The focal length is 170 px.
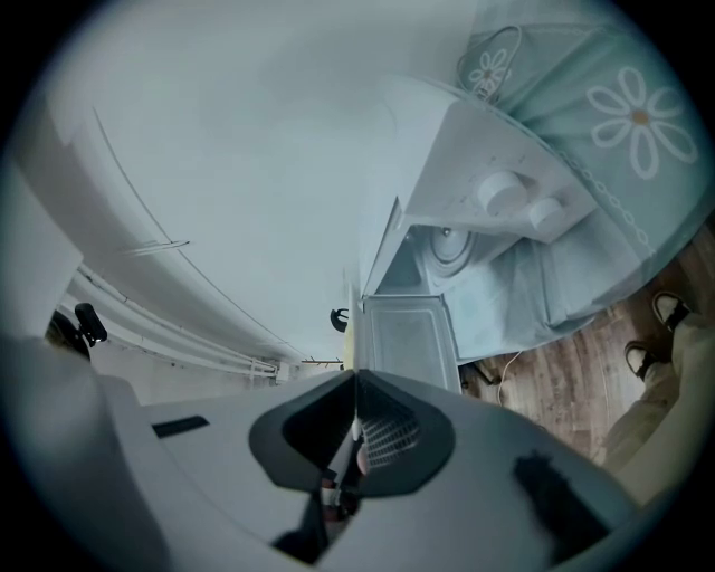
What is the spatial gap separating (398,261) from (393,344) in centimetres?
25.4

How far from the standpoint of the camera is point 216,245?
0.806 m

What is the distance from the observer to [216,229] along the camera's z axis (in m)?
0.718

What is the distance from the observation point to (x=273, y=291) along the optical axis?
124.3cm

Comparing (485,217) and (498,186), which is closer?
(498,186)

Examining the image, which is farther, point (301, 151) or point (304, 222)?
point (304, 222)

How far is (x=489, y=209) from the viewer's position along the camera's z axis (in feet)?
0.397

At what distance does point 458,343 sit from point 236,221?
40.84 inches

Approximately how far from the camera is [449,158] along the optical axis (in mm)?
90

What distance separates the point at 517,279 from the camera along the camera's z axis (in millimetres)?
236

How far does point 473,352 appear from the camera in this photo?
1.138 feet

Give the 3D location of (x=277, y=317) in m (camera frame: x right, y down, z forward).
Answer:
(-0.880, 0.341, 1.680)

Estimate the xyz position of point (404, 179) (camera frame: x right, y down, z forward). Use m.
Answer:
(0.042, -0.101, 0.141)

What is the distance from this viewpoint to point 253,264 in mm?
973

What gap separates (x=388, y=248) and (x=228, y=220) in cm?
85.9

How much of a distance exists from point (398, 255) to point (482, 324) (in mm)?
319

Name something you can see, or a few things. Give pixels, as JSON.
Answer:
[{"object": "plate", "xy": [355, 325]}]

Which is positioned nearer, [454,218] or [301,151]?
[454,218]
